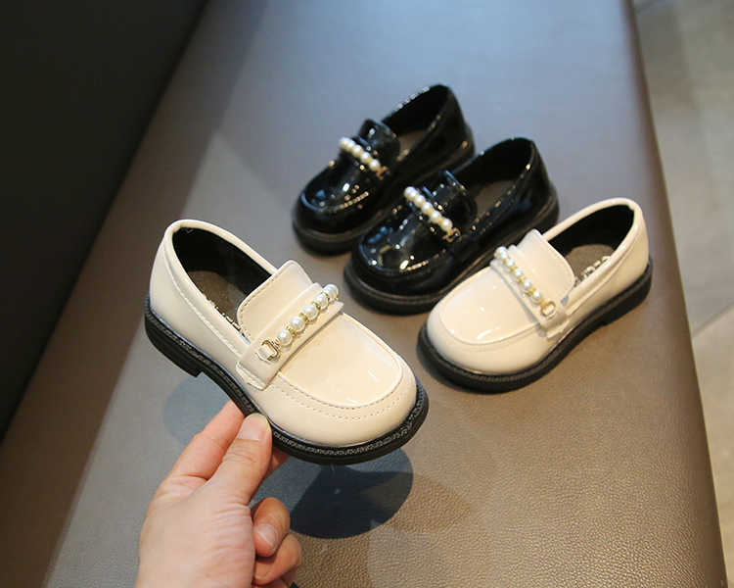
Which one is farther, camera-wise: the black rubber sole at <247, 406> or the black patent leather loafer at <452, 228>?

black patent leather loafer

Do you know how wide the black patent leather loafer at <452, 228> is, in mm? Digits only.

66

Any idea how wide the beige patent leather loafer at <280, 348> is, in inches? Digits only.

3.2

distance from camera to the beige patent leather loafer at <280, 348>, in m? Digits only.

0.356

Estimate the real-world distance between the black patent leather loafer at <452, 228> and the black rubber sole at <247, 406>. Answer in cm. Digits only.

17.4

